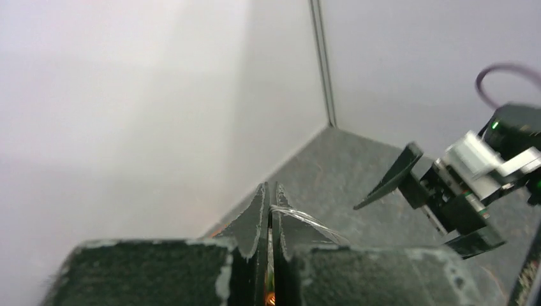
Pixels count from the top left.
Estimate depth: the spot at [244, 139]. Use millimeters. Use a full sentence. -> Along the camera's viewing axis, the spot at [244, 139] is 882 mm out.
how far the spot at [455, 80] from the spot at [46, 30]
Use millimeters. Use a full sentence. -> The distance of the spot at [455, 80] from the spot at [46, 30] is about 927 mm.
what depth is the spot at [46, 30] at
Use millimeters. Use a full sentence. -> The depth at the spot at [46, 30] is 485 mm.
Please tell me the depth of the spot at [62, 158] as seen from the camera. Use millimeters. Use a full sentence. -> The spot at [62, 158] has a depth from the camera of 561 mm.
